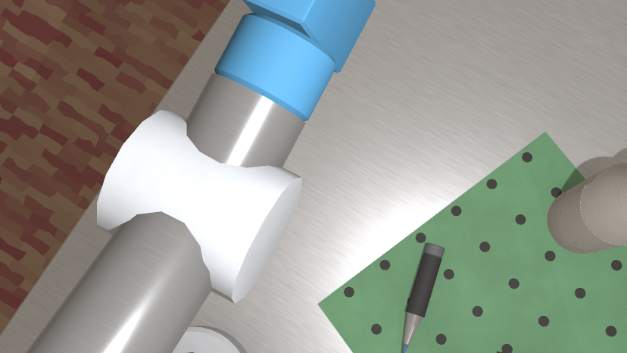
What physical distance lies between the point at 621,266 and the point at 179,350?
1.338 ft

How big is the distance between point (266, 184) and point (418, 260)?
321 millimetres

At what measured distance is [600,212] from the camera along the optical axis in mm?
523

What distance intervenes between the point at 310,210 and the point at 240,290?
29.0cm

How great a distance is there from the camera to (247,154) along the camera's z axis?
396 mm

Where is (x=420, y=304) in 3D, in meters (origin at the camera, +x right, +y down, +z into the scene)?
(0.097, 0.115, 0.653)

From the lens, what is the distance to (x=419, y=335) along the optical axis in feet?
2.185

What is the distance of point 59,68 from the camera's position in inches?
57.62

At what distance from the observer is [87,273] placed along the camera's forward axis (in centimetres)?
38.0

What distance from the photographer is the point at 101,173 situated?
141.9 centimetres

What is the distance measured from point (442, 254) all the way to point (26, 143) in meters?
1.049

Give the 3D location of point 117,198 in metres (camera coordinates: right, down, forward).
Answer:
(-0.106, 0.012, 0.392)

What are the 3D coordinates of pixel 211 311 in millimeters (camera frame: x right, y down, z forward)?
(-97, 128, 689)

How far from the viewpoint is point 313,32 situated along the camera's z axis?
1.301 feet

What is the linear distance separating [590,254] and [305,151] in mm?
282

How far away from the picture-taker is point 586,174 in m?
0.676

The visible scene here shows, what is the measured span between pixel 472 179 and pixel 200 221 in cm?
37.0

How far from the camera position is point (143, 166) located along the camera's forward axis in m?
0.389
